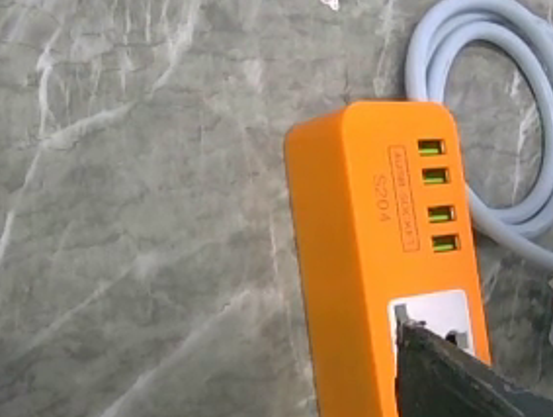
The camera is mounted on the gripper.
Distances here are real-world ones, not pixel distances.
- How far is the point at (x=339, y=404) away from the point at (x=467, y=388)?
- 13.4 cm
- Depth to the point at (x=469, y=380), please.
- 11.3 cm
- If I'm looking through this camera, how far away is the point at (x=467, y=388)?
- 11.0 cm
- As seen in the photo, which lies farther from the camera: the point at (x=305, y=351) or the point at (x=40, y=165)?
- The point at (x=305, y=351)
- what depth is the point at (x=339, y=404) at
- 23.9 cm
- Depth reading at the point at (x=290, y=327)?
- 24.8 cm
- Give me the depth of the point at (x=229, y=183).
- 24.4 cm
